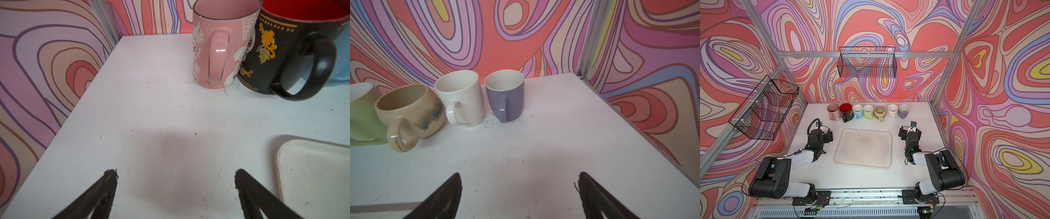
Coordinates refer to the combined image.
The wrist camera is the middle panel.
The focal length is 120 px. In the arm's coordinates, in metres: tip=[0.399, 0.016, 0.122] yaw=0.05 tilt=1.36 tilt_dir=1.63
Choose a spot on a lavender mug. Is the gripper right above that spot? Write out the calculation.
Lavender mug: pixel (505, 96)
Spot straight below the gripper: (521, 217)
Error right in the picture: about -0.023 m
Error up in the picture: about 0.157 m
Picture right, in the arm's axes = (cos(yaw), sin(yaw)) = (cos(0.05), sin(0.05)) = (0.999, 0.050)
Picture up, in the arm's axes = (-sin(yaw), cos(yaw)) = (-0.050, 0.999)
Move = error right * picture right + error up * picture up = -0.023 * (0.999, 0.050) + 0.157 * (-0.050, 0.999) = (-0.031, 0.156) m
Goal = tip + move = (0.399, 0.016) + (-0.031, 0.156) = (0.368, 0.172) m
Length of the move = sqrt((-0.031)^2 + 0.156^2) = 0.159 m
Lined up (within 0.02 m)? 0.159 >= 0.02, so no
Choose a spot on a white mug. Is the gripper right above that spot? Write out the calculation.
White mug: pixel (461, 98)
Spot straight below the gripper: (521, 217)
Error right in the picture: about -0.099 m
Error up in the picture: about 0.141 m
Picture right, in the arm's axes = (cos(yaw), sin(yaw)) = (cos(0.05), sin(0.05)) = (0.999, 0.050)
Picture up, in the arm's axes = (-sin(yaw), cos(yaw)) = (-0.050, 0.999)
Move = error right * picture right + error up * picture up = -0.099 * (0.999, 0.050) + 0.141 * (-0.050, 0.999) = (-0.106, 0.136) m
Goal = tip + move = (0.399, 0.016) + (-0.106, 0.136) = (0.293, 0.152) m
Length of the move = sqrt((-0.106)^2 + 0.136^2) = 0.172 m
Lined up (within 0.02 m)? 0.172 >= 0.02, so no
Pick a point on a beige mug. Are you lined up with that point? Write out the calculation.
Beige mug: pixel (408, 110)
Spot straight below the gripper: (521, 217)
Error right in the picture: about -0.186 m
Error up in the picture: about 0.123 m
Picture right, in the arm's axes = (cos(yaw), sin(yaw)) = (cos(0.05), sin(0.05)) = (0.999, 0.050)
Picture up, in the arm's axes = (-sin(yaw), cos(yaw)) = (-0.050, 0.999)
Move = error right * picture right + error up * picture up = -0.186 * (0.999, 0.050) + 0.123 * (-0.050, 0.999) = (-0.192, 0.114) m
Goal = tip + move = (0.399, 0.016) + (-0.192, 0.114) = (0.207, 0.130) m
Length of the move = sqrt((-0.192)^2 + 0.114^2) = 0.223 m
Lined up (within 0.02 m)? 0.223 >= 0.02, so no
